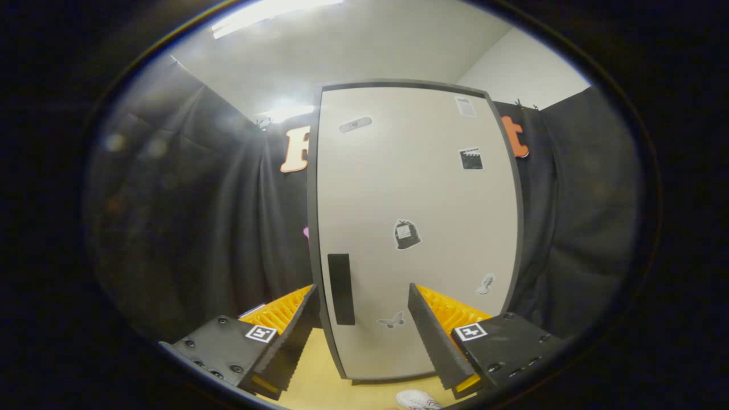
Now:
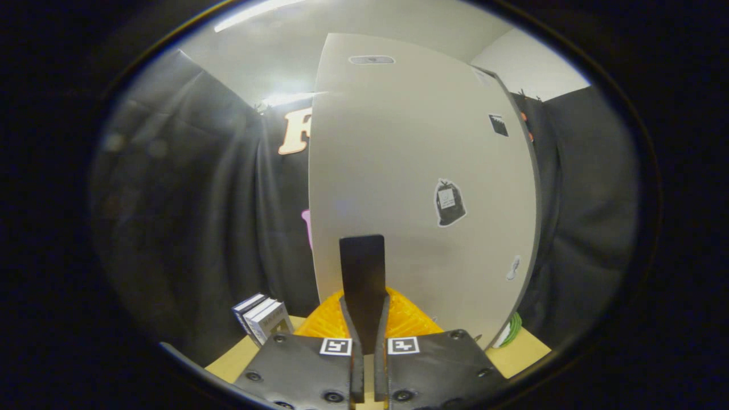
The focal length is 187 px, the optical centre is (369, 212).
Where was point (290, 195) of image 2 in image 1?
[292, 212]
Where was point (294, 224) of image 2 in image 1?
[296, 239]
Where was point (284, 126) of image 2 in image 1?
[285, 143]
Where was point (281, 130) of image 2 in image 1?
[283, 147]
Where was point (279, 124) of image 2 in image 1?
[281, 141]
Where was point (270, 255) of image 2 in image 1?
[274, 267]
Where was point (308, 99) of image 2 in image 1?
[308, 117]
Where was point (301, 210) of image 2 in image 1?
[303, 227]
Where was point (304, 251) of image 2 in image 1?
[306, 264]
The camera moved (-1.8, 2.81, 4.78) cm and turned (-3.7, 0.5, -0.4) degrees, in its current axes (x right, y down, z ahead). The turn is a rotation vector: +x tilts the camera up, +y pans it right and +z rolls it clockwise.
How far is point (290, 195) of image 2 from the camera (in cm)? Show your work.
Match in image 1: (292, 212)
Lens distortion: small
With the camera's turn undone = (292, 212) rotated by (3.7, -0.5, 0.4) degrees = (290, 199)
Disparity in y = 199 - 195 = 4 px, too small to triangulate
Depth ~ 76.3 cm
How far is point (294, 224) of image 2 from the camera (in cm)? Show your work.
Match in image 1: (296, 239)
Lens distortion: small
With the camera's turn undone = (296, 239) rotated by (3.7, -0.5, 0.4) degrees = (294, 226)
Disparity in y = 226 - 224 = 2 px, too small to triangulate
Depth ~ 75.6 cm
